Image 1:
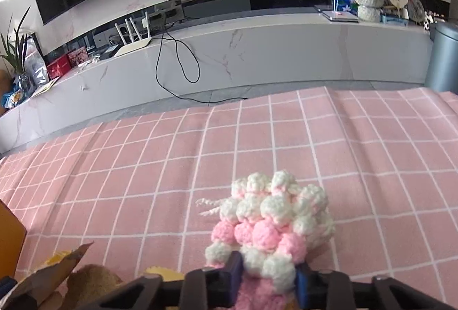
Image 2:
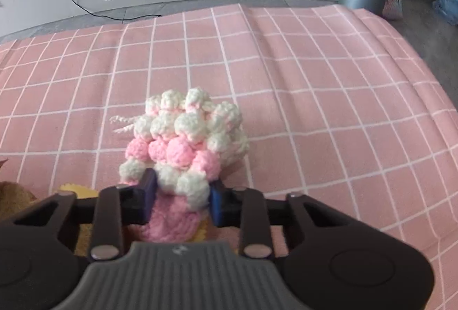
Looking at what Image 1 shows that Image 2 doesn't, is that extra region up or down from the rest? up
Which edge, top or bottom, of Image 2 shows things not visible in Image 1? bottom
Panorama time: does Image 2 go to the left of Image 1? no
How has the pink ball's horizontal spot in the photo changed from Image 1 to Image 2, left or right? left
